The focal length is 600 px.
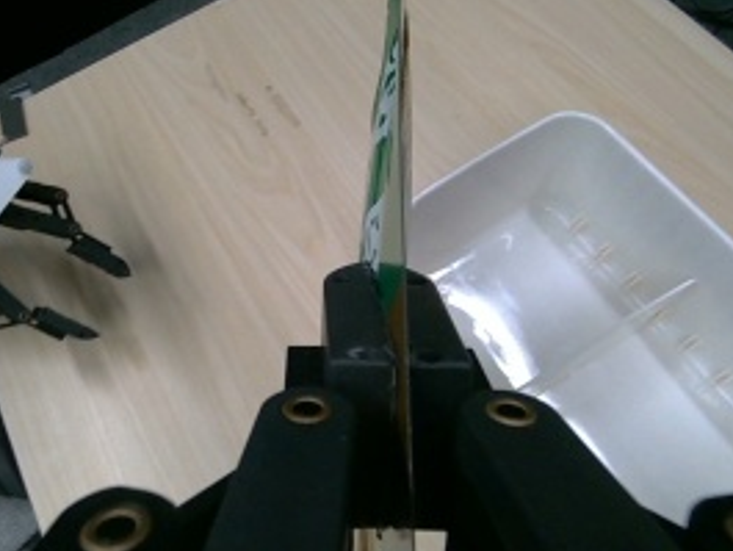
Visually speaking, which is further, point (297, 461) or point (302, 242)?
point (302, 242)

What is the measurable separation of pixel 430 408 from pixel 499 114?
0.424m

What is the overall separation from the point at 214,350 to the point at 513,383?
0.196 meters

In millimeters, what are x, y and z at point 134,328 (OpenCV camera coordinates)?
(-164, 37, 412)

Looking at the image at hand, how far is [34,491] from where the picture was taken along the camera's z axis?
37.1 centimetres

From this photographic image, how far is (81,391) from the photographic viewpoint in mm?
395

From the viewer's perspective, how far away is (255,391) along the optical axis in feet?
1.281

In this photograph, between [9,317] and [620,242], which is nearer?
[9,317]

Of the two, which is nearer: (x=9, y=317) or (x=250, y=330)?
(x=9, y=317)

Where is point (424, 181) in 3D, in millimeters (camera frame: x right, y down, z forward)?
(42, -70, 448)

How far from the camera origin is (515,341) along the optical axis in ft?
1.302

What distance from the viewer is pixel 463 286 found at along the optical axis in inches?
16.25

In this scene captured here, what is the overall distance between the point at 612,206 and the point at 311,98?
0.241m

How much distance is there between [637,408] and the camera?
0.379m

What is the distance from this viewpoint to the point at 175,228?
1.447ft

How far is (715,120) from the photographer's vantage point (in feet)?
1.504

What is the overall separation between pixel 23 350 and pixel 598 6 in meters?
0.521
